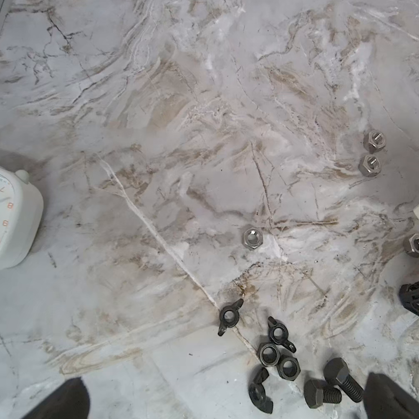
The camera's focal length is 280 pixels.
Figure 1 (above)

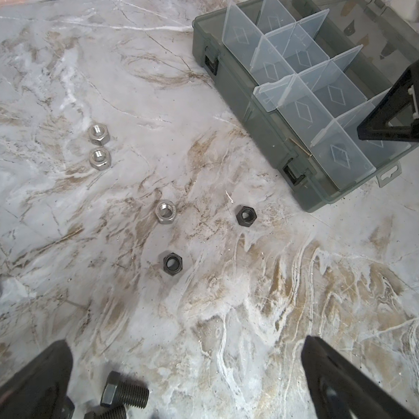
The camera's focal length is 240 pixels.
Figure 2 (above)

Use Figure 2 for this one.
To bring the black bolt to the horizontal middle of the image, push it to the right.
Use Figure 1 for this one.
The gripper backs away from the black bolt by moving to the left.
